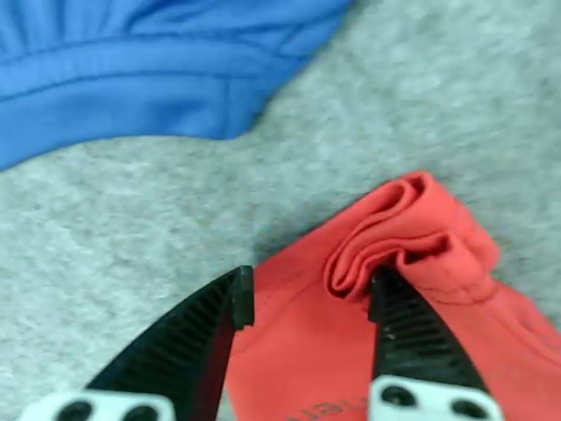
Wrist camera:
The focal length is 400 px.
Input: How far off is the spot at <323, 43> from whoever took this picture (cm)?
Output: Approximately 8 centimeters.
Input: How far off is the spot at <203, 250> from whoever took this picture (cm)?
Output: Approximately 13 centimeters.
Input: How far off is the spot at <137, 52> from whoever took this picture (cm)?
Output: Approximately 8 centimeters.
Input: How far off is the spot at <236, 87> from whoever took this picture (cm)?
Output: Approximately 8 centimeters.
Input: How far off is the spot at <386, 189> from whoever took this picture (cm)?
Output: Approximately 10 centimeters.
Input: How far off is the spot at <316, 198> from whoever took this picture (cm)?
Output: Approximately 11 centimeters.
